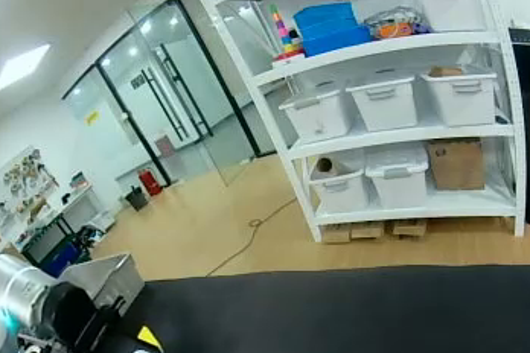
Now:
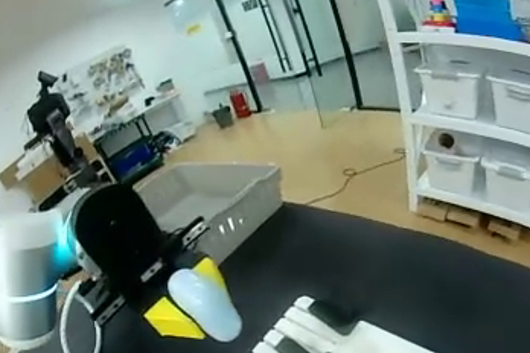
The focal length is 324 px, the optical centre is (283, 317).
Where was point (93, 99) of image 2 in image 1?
[14, 207]
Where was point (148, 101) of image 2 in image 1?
[65, 198]
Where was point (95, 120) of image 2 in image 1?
[19, 228]
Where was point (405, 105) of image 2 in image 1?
[280, 145]
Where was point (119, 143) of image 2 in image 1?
[45, 247]
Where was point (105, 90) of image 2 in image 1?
[23, 195]
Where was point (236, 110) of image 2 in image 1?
[148, 189]
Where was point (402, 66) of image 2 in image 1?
[267, 108]
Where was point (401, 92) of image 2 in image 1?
[272, 133]
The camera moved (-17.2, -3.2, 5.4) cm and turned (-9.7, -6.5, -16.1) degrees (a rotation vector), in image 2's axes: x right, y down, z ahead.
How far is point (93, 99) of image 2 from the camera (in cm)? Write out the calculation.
Same point in image 1: (14, 207)
Lens distortion: too large to triangulate
Depth ≈ 277.0 cm
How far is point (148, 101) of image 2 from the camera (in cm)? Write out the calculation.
Same point in image 1: (65, 198)
Lens distortion: too large to triangulate
Depth ≈ 336.5 cm
